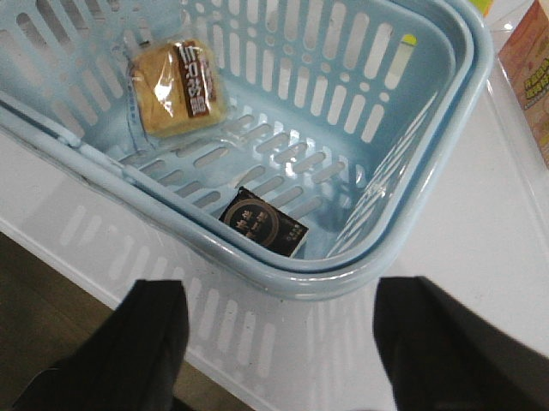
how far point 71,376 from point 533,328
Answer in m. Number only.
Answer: 0.403
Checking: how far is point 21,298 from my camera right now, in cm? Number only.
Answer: 115.4
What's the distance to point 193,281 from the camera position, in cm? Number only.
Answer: 38.2
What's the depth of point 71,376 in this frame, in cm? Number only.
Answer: 8.0
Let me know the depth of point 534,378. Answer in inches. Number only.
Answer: 2.8
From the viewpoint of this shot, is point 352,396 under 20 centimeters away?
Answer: no
